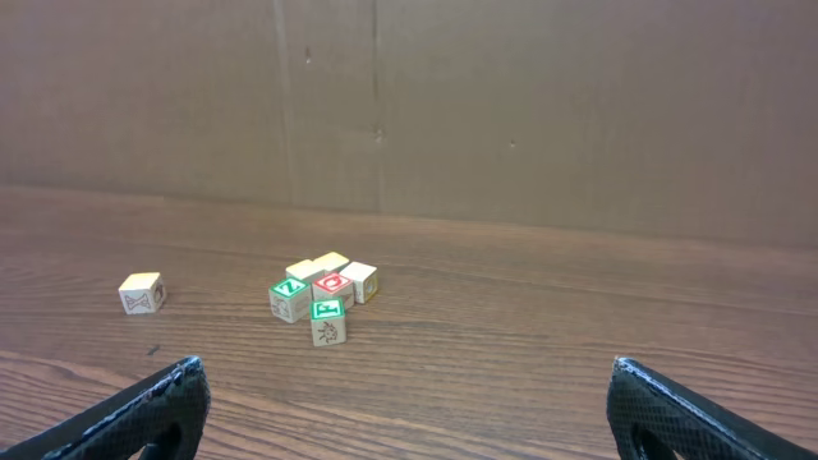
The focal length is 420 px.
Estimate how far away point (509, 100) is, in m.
0.554
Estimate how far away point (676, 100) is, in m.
0.511
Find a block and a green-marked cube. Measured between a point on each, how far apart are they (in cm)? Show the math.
Block: pixel (143, 294), depth ≈ 41.5 cm
Green-marked cube: pixel (290, 293), depth ≈ 40.4 cm
Offset across the image ≈ 15.2 cm
Depth offset = 41.5 - 40.4 = 1.1 cm
Total distance = sqrt(offset across the image^2 + depth offset^2) = sqrt(15.2^2 + 1.1^2) = 15.2 cm
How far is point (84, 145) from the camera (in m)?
0.734
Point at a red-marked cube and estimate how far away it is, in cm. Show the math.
Pixel: (334, 286)
Edges: (315, 283), (353, 294)
Apparent size = sqrt((353 - 315)^2 + (294 - 283)^2) = 40 px
True size ≈ 4.0 cm
Depth = focal length * true size / apparent size = 420 * 4.0 / 40 = 42.0 cm
